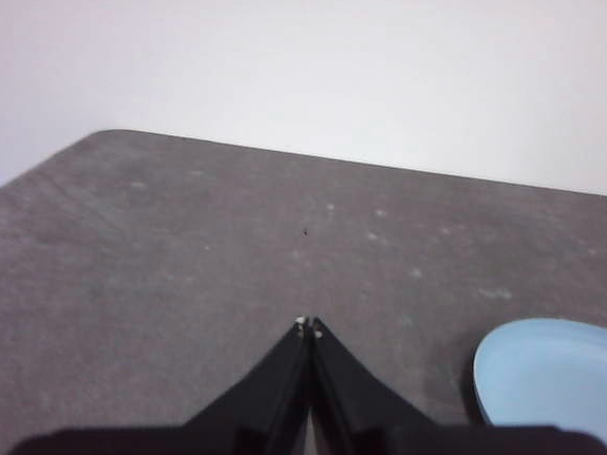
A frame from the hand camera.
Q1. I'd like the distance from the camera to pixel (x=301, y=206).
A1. 23.7 in

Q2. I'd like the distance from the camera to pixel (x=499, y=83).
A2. 28.4 in

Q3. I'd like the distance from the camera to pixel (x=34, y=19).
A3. 28.1 in

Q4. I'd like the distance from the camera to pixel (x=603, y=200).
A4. 30.6 in

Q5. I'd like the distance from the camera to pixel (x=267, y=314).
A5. 15.6 in

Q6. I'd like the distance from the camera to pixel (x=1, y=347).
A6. 12.8 in

